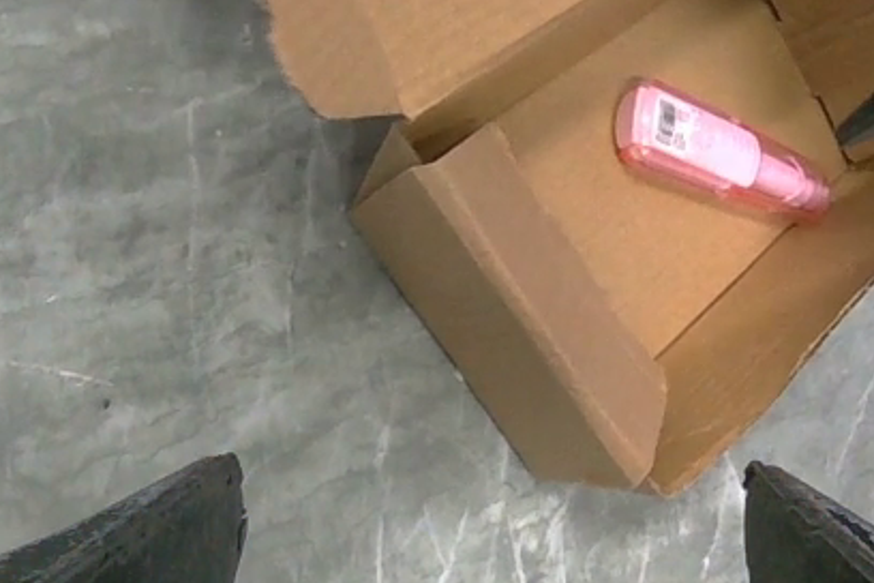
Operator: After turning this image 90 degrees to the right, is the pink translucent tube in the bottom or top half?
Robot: bottom
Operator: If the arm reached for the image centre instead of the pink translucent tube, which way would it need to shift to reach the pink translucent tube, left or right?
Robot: right
